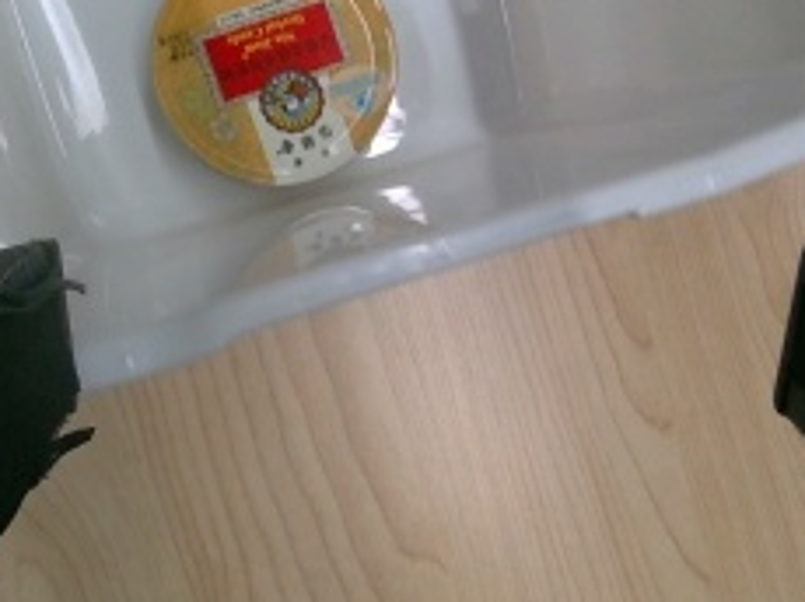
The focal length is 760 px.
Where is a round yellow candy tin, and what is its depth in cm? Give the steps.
Pixel: (274, 40)
Endpoints: (155, 61), (393, 61)
Apparent span = 393 − 155 = 238 px
Actual span ≈ 6.7 cm
Depth = focal length × actual span / apparent span = 760 × 6.7 / 238 = 21.4 cm
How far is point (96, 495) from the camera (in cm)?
24.1
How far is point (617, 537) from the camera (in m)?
0.279
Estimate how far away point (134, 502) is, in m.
0.244
